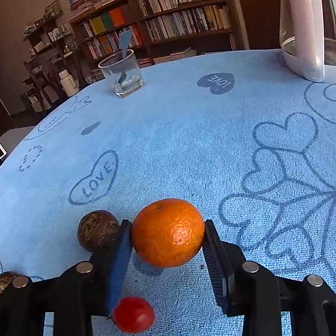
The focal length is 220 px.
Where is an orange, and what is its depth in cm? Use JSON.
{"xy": [168, 232], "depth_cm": 10.0}
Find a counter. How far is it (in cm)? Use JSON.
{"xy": [203, 137], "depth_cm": 24.0}
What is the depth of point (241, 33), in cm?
147.6
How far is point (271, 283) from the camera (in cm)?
6.6
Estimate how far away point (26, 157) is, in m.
0.348
